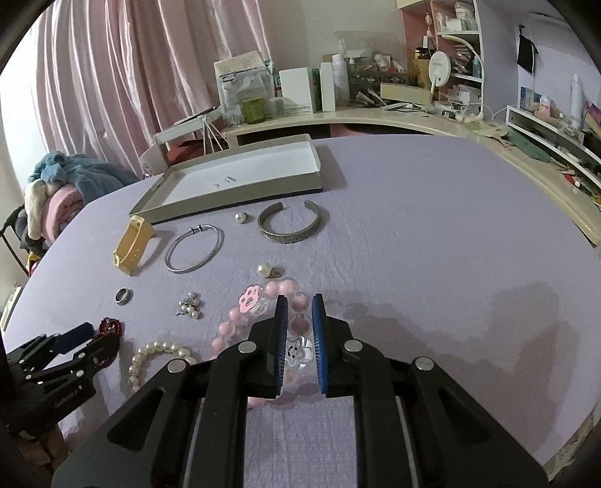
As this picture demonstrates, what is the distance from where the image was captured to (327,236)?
0.732 feet

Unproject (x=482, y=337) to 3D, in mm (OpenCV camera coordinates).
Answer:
(132, 68, 118)

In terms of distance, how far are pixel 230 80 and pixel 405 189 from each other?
83.1cm

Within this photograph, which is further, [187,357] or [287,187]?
[287,187]

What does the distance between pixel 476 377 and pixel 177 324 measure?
23.1 centimetres

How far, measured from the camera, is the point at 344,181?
301mm

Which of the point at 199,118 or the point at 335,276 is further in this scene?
the point at 199,118

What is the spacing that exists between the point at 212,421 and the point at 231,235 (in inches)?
8.56

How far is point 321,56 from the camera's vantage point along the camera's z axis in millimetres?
854

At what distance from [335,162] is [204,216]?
0.711 ft

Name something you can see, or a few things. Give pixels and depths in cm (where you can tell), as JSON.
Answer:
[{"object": "open shallow box", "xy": [240, 176], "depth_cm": 36.5}, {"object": "pink bead bracelet", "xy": [262, 300]}, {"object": "lilac-covered table", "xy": [431, 233], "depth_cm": 20.5}]

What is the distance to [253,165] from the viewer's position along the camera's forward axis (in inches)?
15.41

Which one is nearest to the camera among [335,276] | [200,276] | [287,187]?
[335,276]

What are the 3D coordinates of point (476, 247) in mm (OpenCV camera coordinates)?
(175, 3, 181)

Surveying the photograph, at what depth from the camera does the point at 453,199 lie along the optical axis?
24.2cm

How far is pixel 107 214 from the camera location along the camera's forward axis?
0.39 m

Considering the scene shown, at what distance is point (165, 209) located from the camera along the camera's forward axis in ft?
0.93

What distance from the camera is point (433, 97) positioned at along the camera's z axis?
72.0 cm
